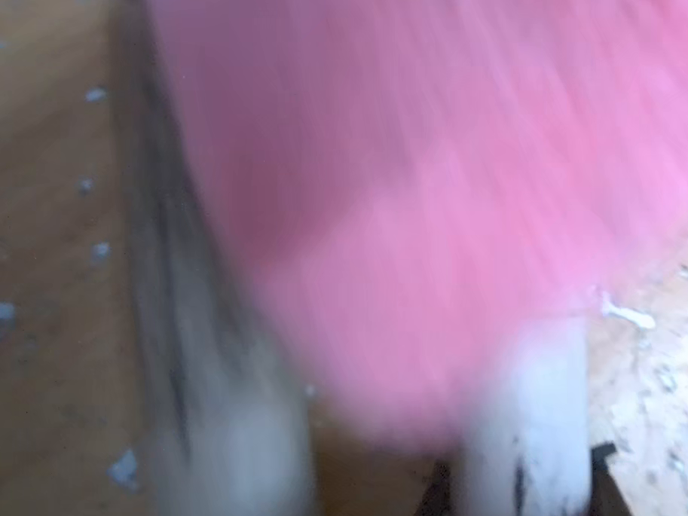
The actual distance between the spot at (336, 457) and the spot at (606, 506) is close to 0.051m.
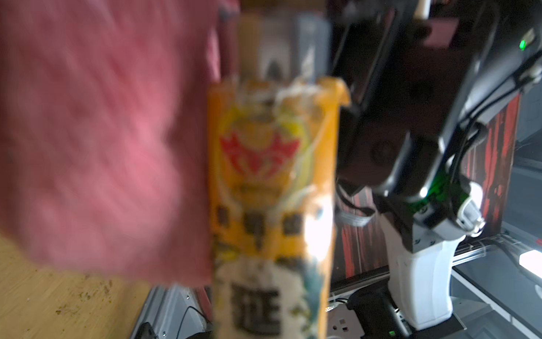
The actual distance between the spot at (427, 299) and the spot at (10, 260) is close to 0.439m.
